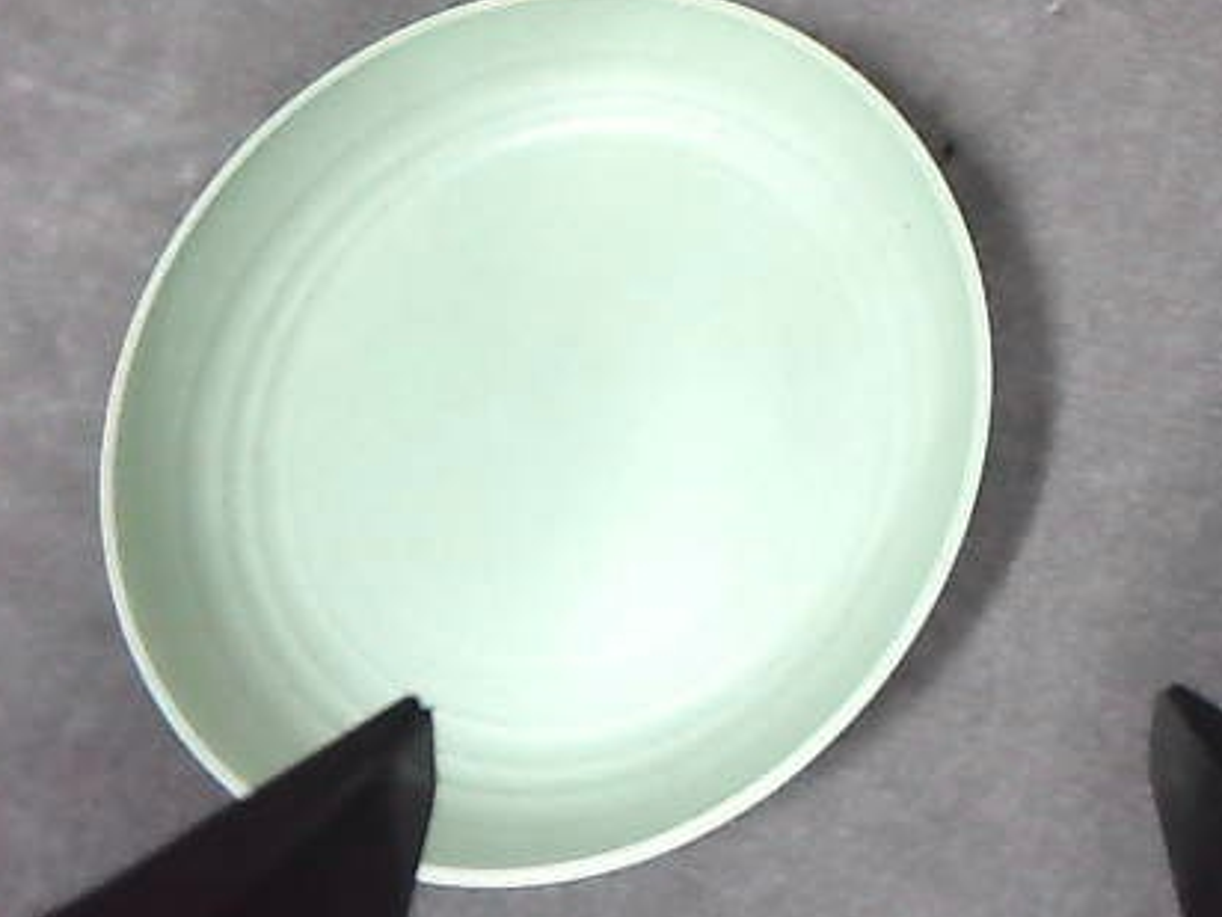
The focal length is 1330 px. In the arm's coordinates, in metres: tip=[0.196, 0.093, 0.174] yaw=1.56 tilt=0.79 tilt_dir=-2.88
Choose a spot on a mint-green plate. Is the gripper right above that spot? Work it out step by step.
Mint-green plate: pixel (553, 390)
Going straight down, the gripper lands at: (995, 856)
Gap right in the image ≈ -0.097 m
Gap up in the image ≈ 0.102 m
Image right, in the arm's axes = (cos(yaw), sin(yaw)) = (cos(1.56), sin(1.56)) = (0.011, 1.000)
Image up, in the arm's axes = (-sin(yaw), cos(yaw)) = (-1.000, 0.011)
Move = gap right × image right + gap up × image up = -0.097 × (0.011, 1.000) + 0.102 × (-1.000, 0.011) = (-0.103, -0.096) m
Target = tip + move = (0.196, 0.093) + (-0.103, -0.096) = (0.093, -0.003) m
Distance to move = √((-0.103)² + (-0.096)²) = 0.141 m
Lined up (within 0.02 m)? 0.141 ≥ 0.02, so no
